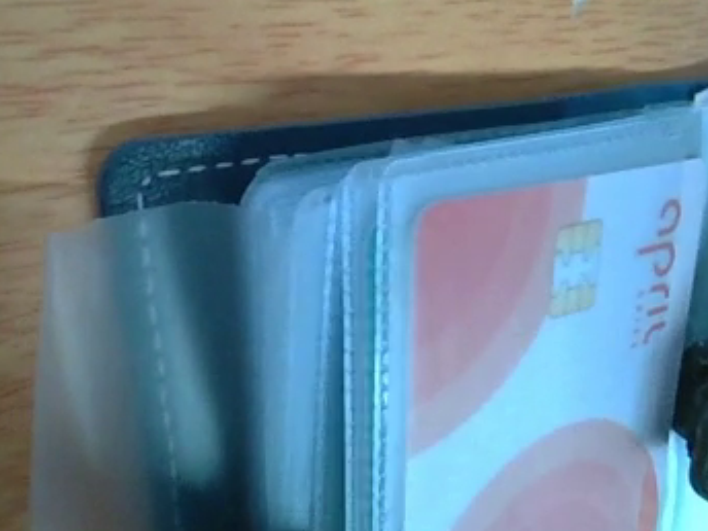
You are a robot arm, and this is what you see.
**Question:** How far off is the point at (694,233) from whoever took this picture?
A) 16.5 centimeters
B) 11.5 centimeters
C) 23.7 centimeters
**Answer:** B

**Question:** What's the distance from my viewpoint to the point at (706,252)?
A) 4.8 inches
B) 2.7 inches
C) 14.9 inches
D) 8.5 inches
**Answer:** A

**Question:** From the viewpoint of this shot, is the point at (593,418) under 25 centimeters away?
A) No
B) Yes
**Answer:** B

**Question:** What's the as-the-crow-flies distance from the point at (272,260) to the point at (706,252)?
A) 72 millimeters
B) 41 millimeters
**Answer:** A

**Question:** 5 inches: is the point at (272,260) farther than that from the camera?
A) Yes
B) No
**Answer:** B

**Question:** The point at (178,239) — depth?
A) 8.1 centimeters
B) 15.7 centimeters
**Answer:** A

